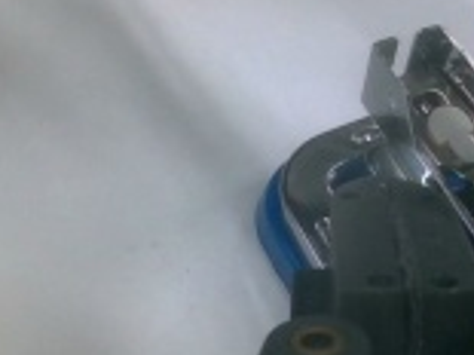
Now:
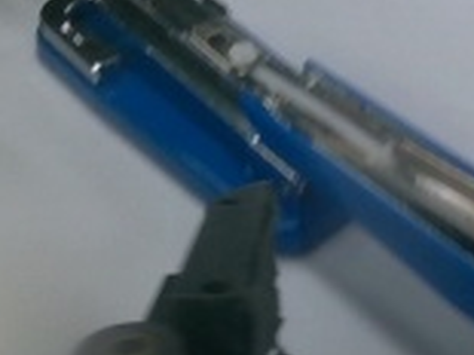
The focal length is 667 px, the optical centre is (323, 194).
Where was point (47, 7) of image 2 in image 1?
[295, 160]
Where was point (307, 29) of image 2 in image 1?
out of view
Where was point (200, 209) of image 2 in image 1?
out of view
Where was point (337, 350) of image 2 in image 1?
out of view
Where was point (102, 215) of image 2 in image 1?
out of view
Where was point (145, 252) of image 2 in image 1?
out of view
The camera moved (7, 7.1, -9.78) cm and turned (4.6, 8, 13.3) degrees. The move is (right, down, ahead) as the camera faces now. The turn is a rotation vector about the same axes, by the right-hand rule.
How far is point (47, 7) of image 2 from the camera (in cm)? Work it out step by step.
Same point in image 1: (295, 160)
Lens distortion: small
Corrected for the turn = (295, 160) rotated by (-4.6, -8, -13.3) degrees = (200, 231)
Shift in y = 231 − 7 = 224 px
Pixels from centre = 231 − 194 = 37 px
Depth = (focal length × move down − pixels from centre × move ahead) / shift = (667 × 7.1 − 37 × (-9.78)) / 224 = (4735.7 − (-361.86)) / 224 = 5097.56 / 224 = 22.8 cm
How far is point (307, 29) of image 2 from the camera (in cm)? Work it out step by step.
Same point in image 1: out of view, so can't triangulate
Depth by eye ≈ 24.8 cm
